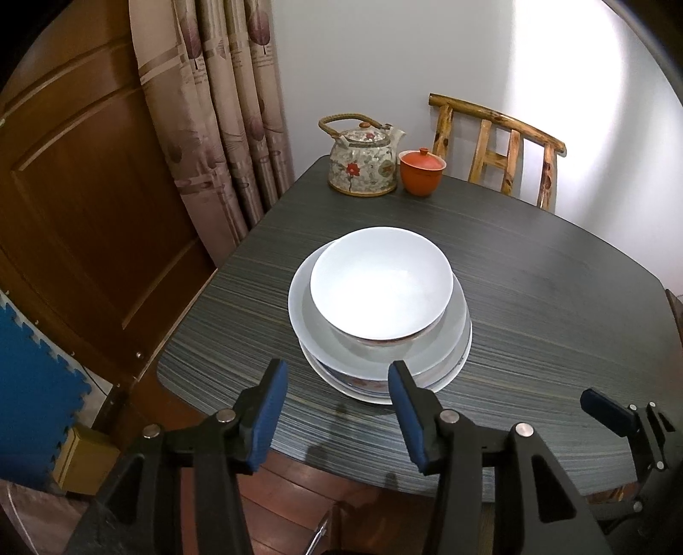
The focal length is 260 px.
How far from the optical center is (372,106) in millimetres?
626

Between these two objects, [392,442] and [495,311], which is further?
[495,311]

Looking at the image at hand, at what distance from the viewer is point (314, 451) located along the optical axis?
0.210m

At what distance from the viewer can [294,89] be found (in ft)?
2.164

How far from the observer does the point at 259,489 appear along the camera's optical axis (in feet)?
1.891

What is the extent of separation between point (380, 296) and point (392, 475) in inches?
6.46

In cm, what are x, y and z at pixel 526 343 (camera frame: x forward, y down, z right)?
(26.7, 6.2, 24.2)

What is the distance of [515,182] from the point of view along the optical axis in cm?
61.4

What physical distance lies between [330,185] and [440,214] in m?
0.215

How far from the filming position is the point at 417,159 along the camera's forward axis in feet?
1.333

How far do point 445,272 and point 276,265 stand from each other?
230 millimetres

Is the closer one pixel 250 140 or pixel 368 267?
pixel 368 267

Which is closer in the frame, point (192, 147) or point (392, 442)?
point (392, 442)

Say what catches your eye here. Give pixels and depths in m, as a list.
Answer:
- flowered teapot (363,167): 0.408 m
- orange lidded cup (422,170): 0.395 m
- white bowl (379,281): 0.207 m
- curtain (222,119): 0.559 m
- wooden chair (512,158): 0.516 m

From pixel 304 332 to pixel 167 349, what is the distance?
0.201 m

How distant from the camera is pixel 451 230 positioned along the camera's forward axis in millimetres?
396

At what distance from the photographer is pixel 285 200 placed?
0.450 m

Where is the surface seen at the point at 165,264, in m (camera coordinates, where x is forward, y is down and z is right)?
(0.763, -0.106, -0.594)
